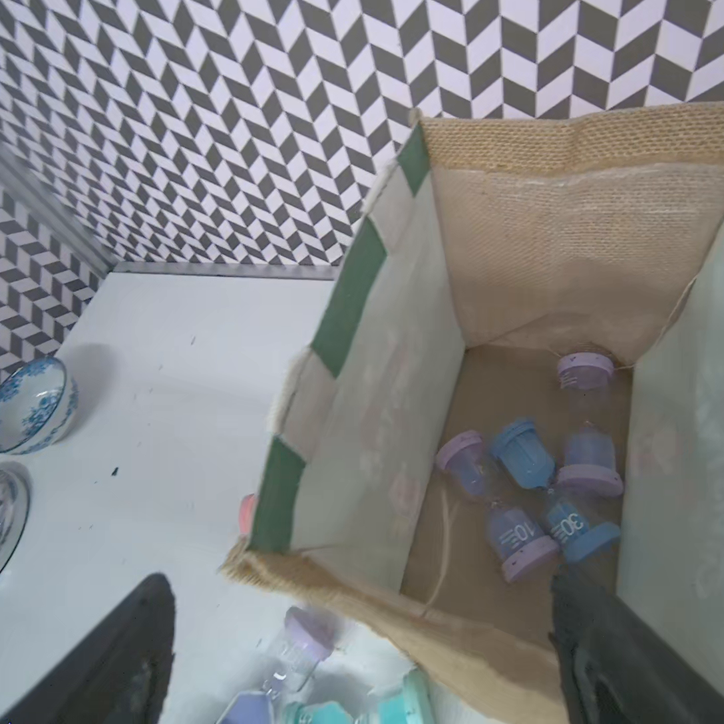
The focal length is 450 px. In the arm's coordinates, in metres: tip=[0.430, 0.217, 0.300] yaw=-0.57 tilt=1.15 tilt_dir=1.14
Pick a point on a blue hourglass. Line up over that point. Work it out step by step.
Blue hourglass: at (523, 454)
Going straight down, the gripper lands at: (440, 672)
Offset right in the image ~ 0.079 m
Offset up in the image ~ 0.117 m
Image right, in the arm's axes = (cos(yaw), sin(yaw)) = (cos(-0.57), sin(-0.57)) = (0.842, -0.540)
Image up, in the arm's axes = (-sin(yaw), cos(yaw)) = (0.540, 0.842)
Move = offset right * image right + offset up * image up = 0.079 * (0.842, -0.540) + 0.117 * (0.540, 0.842) = (0.130, 0.056) m
New position = tip + move = (0.430, 0.217) + (0.130, 0.056) = (0.560, 0.273) m
Distance to move = sqrt(0.130**2 + 0.056**2) = 0.142 m
Lined up to begin with (within 0.02 m)? 0.142 >= 0.02, so no
